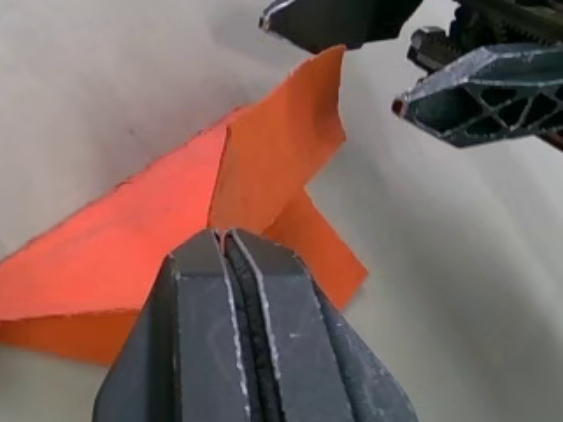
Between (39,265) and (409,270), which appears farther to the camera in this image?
(409,270)

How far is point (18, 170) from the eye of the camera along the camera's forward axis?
6.50 inches

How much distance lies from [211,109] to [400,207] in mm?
99

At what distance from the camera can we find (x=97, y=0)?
216 millimetres

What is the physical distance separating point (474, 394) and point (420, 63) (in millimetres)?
124

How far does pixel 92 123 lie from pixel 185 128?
0.034 meters

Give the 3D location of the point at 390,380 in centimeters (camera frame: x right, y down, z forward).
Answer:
(1.0, 1.6, 6.9)

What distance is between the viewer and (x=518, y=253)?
0.353 m

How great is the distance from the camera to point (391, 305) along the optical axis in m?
0.253

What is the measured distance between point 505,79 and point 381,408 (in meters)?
0.181

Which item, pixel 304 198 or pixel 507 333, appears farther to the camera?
pixel 507 333

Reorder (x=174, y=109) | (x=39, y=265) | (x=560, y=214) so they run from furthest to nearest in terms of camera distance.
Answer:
(x=560, y=214) → (x=174, y=109) → (x=39, y=265)

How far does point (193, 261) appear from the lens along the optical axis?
0.082 metres

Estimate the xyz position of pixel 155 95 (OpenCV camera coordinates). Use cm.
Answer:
(-3.9, -3.6, 21.3)

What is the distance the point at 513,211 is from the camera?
374 millimetres

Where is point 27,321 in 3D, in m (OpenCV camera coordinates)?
(-0.054, 0.024, 0.144)

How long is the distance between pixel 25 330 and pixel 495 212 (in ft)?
0.870

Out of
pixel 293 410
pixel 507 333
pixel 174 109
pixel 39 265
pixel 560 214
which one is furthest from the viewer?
pixel 560 214

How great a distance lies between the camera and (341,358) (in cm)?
7.0

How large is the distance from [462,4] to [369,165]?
7.0 centimetres

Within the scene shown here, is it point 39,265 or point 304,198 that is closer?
point 39,265

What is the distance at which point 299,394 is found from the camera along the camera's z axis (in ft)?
0.212

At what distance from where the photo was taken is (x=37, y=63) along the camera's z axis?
18.6cm
